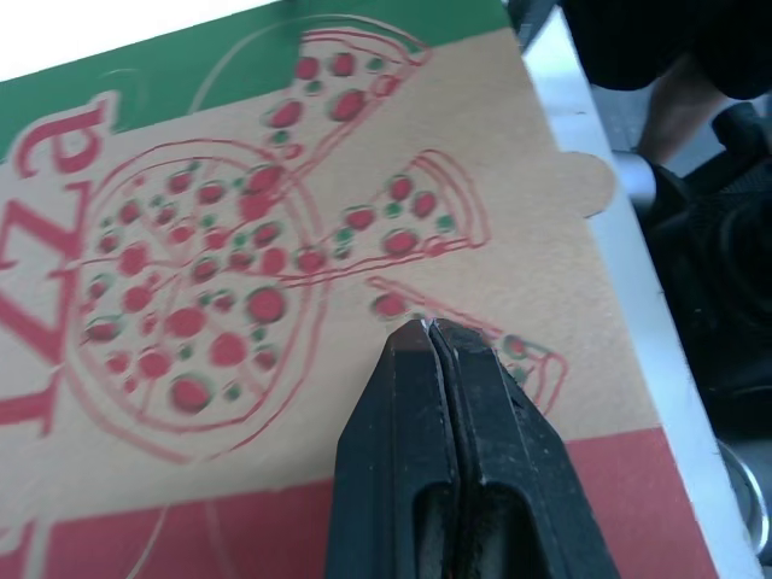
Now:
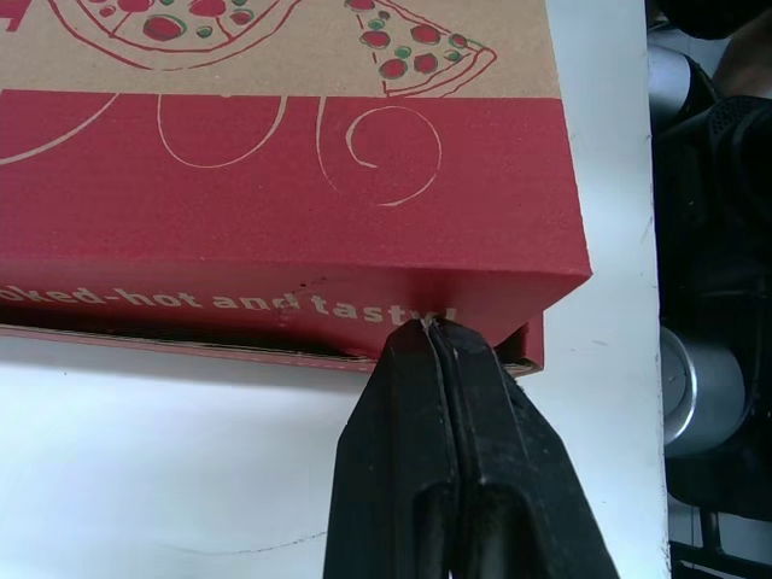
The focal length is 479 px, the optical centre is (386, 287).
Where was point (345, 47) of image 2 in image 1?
hidden
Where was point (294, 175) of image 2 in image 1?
out of view
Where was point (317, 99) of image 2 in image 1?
hidden
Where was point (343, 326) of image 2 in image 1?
out of view
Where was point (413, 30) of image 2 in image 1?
hidden
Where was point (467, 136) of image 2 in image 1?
hidden
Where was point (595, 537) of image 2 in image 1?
on the gripper
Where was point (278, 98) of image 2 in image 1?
hidden
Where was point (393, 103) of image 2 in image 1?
hidden
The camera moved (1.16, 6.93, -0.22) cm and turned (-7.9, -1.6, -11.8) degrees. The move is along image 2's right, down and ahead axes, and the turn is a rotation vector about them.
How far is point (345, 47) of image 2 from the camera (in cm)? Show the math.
In image 1: hidden, so can't triangulate
Estimated depth: about 11.0 cm
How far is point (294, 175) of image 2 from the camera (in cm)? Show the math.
In image 1: out of view, so can't triangulate
Estimated depth: about 9.8 cm
